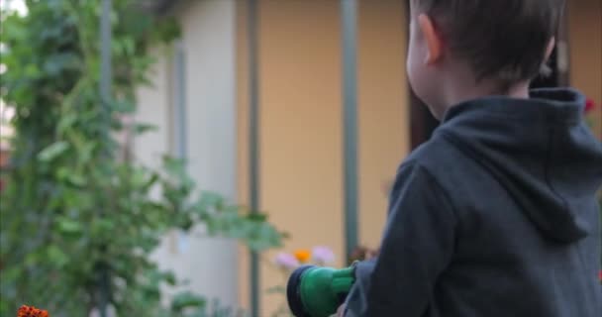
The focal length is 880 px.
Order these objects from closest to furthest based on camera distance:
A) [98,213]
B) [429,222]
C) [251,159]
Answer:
[429,222] < [98,213] < [251,159]

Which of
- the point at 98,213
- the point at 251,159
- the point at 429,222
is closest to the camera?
the point at 429,222

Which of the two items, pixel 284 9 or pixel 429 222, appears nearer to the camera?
pixel 429 222

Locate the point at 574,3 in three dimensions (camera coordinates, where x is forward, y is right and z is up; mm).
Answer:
(5043, 1573, 890)

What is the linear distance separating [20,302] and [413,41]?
2692 mm

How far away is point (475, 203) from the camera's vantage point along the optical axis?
3.62 feet

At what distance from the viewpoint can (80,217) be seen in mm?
3750

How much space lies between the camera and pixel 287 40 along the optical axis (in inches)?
224

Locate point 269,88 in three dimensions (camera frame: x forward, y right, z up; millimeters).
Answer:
(5617, -200, 447)

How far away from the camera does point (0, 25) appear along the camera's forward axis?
440cm

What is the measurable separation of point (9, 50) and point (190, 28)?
2509 mm

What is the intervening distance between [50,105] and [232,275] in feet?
6.09

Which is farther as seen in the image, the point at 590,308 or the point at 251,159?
the point at 251,159

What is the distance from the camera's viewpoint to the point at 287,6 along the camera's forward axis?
18.6 ft

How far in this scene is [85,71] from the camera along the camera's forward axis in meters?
4.23

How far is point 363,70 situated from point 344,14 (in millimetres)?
2267

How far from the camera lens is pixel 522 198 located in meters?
1.15

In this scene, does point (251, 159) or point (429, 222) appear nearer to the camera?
point (429, 222)

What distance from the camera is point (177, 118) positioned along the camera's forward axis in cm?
726

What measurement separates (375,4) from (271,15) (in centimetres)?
68

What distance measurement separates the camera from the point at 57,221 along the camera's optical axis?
3736 millimetres

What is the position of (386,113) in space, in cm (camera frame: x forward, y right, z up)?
(573, 56, 29)

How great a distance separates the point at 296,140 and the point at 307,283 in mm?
4484
